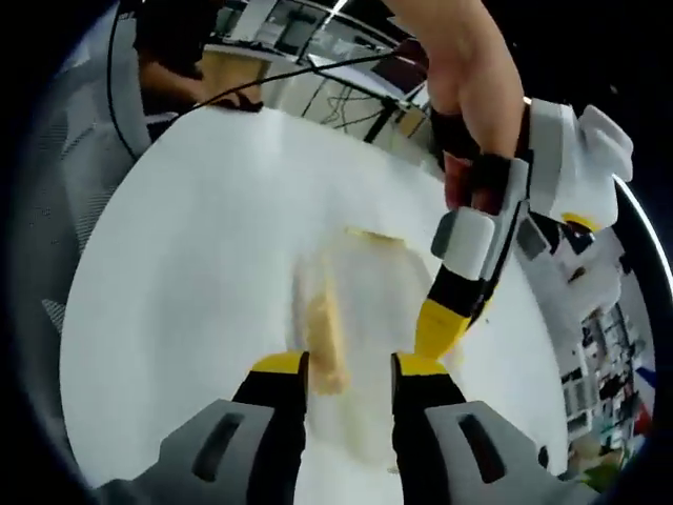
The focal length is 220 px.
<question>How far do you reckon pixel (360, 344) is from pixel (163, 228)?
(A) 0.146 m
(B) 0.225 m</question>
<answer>B</answer>
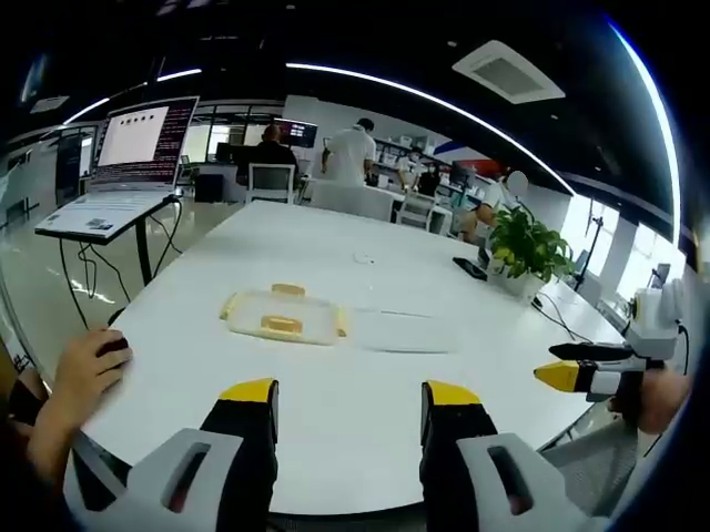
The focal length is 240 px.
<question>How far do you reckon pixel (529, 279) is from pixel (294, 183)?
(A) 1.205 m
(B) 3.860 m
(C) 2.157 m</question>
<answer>C</answer>
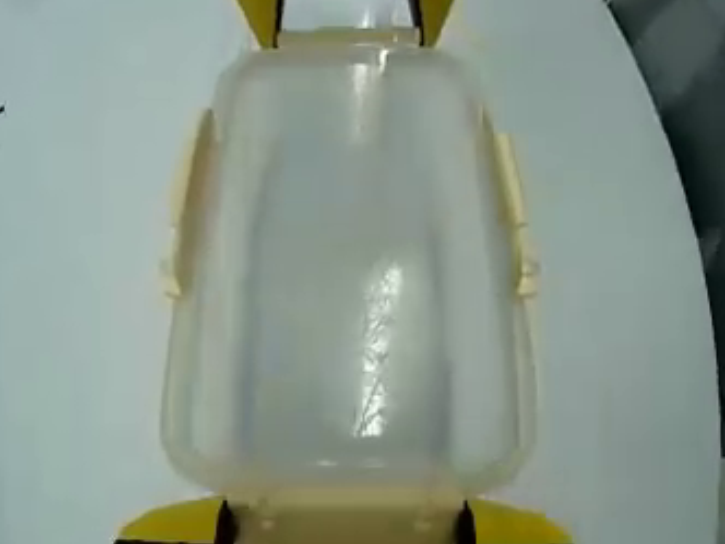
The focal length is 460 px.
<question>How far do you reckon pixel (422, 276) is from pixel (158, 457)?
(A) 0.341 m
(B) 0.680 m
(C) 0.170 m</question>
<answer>C</answer>
